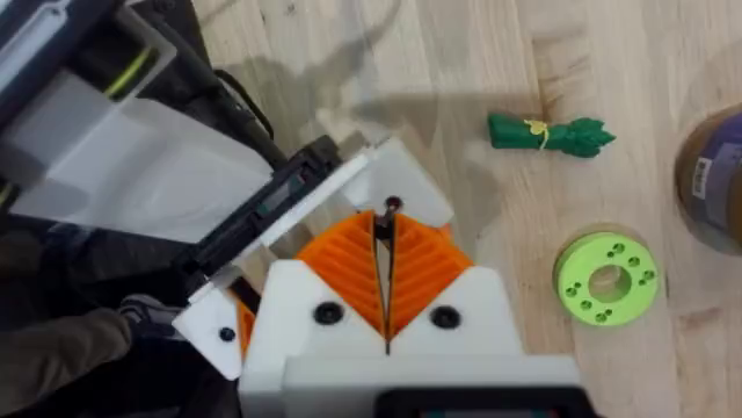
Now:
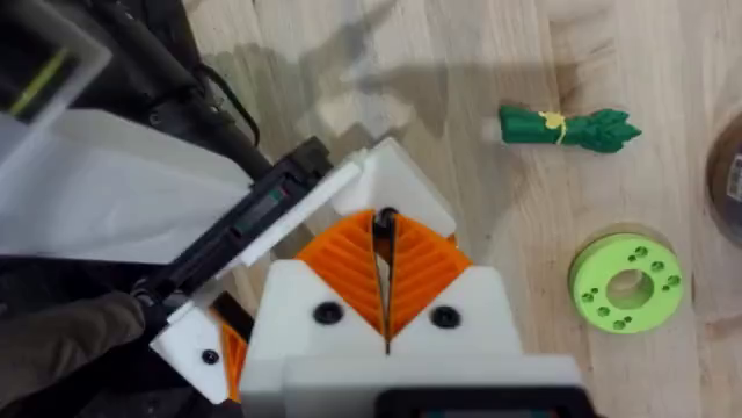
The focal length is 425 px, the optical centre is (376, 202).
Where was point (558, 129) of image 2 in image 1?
[541, 135]
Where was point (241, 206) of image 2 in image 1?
[263, 191]
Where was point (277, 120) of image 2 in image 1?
[283, 127]
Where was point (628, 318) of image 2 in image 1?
[609, 311]
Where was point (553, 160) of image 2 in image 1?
[537, 165]
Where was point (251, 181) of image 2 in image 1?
[271, 170]
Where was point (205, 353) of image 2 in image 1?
[223, 331]
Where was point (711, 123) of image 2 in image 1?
[676, 131]
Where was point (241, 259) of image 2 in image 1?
[260, 241]
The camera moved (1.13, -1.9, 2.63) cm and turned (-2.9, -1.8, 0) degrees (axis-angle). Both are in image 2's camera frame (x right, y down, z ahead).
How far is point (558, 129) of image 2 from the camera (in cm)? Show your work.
Match in image 1: (541, 135)
Lens distortion: small
Corrected for the turn = (541, 135) rotated by (2.9, 1.8, 0) degrees = (558, 112)
Disparity in y = 112 - 129 = -17 px
Pixels from centre = 112 - 202 = -90 px
Depth = (focal length * move down - pixels from centre * move ahead) / disparity = (425 * (-1.9) - (-90) * 2.63) / (-17) = (-807.5 - (-236.7)) / (-17) = -570.8 / (-17) = 33.6 cm
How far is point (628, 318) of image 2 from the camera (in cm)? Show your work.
Match in image 1: (609, 311)
Lens distortion: small
Corrected for the turn = (609, 311) rotated by (2.9, 1.8, 0) degrees = (624, 290)
Disparity in y = 290 - 318 = -28 px
Pixels from centre = 290 - 202 = 88 px
Depth = (focal length * move down - pixels from centre * move ahead) / disparity = (425 * (-1.9) - 88 * 2.63) / (-28) = (-807.5 - 231.44) / (-28) = -1038.94 / (-28) = 37.1 cm
